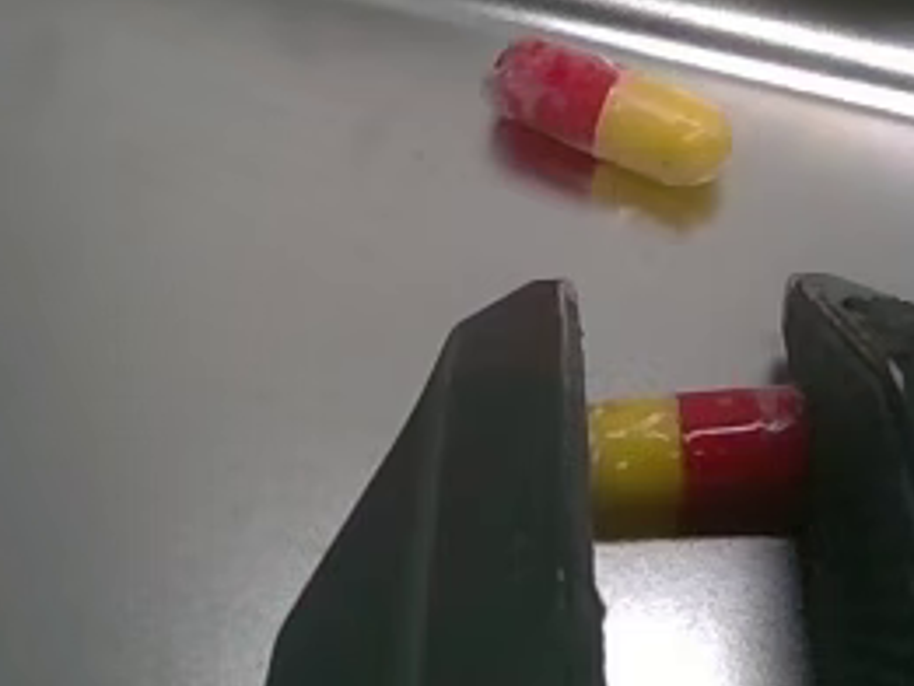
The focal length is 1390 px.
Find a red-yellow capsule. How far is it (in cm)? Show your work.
Pixel: (639, 120)
Edges: (493, 67), (725, 157)
Apparent size = √((725 − 493)² + (157 − 67)²) = 249 px
Actual size ≈ 2.1 cm
Distance = focal length × actual size ÷ apparent size = 1390 × 2.1 ÷ 249 = 11.7 cm
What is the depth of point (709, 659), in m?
0.092
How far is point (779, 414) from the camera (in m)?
0.093
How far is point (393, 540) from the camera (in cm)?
7.3
